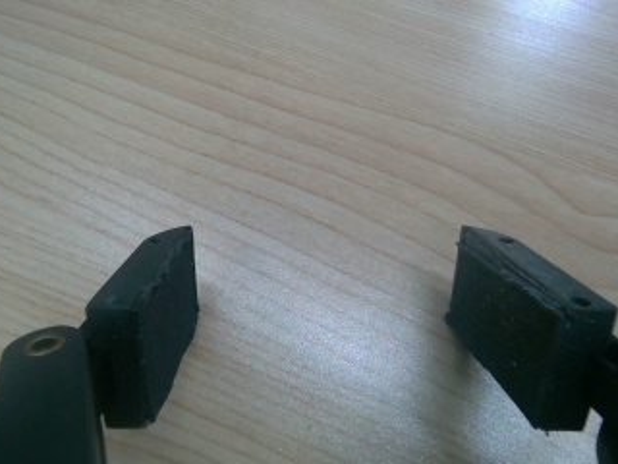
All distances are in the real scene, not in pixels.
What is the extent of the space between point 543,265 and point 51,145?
142 mm

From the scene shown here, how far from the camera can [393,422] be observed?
0.320ft

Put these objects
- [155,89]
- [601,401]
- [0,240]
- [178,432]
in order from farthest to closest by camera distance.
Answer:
[155,89]
[0,240]
[178,432]
[601,401]

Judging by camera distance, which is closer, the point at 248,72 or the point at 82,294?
the point at 82,294

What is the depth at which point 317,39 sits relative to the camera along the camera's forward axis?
0.162 metres

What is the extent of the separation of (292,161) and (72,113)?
0.258 feet

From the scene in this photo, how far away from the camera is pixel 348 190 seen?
0.420 ft

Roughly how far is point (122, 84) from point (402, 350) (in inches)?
5.09

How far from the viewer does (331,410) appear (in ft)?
0.322

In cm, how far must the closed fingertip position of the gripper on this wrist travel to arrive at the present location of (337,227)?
1.3

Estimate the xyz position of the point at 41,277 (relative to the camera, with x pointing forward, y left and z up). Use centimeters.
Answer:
(11.1, 7.3, -1.2)

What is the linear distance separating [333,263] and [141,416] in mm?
64

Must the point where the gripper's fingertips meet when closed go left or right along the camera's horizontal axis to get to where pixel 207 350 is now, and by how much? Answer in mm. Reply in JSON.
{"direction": "left", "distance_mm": 29}

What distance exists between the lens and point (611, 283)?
0.116 metres

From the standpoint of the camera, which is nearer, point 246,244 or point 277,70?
point 246,244

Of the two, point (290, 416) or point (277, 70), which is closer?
point (290, 416)

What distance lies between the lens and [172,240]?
0.273ft

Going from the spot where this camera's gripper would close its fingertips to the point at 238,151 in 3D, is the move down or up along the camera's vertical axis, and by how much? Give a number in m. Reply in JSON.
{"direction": "up", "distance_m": 0.032}

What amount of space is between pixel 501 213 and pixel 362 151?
0.045 meters

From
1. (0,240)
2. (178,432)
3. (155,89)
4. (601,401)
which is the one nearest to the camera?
(601,401)

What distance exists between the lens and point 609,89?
0.152 m

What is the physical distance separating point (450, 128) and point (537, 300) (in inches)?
3.42

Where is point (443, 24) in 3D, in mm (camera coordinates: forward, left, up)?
(168, -53, 82)

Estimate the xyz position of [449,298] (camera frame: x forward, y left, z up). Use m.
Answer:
(0.113, -0.037, -0.018)

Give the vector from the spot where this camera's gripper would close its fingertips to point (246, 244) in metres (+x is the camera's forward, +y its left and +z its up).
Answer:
(0.006, 0.021, 0.003)

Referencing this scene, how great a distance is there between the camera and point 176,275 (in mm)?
78

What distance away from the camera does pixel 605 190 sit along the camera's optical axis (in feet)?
0.429
